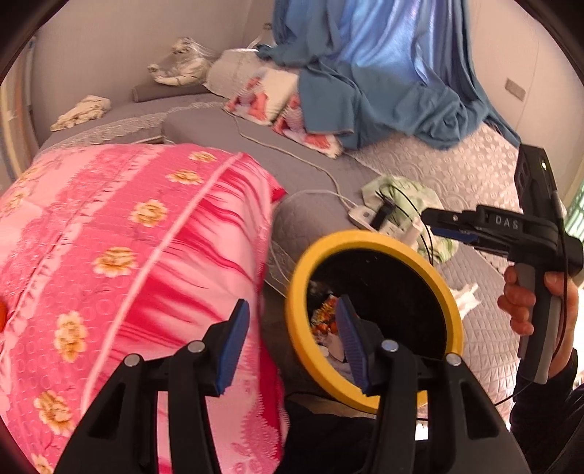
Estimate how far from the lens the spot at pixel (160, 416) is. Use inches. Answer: It's roughly 4.3 inches from the lens.
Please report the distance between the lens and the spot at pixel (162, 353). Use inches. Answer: Roughly 5.7 inches.
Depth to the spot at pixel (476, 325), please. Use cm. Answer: 38.7 centimetres from the camera.
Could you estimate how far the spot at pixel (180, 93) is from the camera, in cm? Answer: 143.6 centimetres.
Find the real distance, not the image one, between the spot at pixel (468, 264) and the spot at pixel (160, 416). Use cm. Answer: 84.5 centimetres
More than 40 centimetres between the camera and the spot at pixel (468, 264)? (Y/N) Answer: Y.
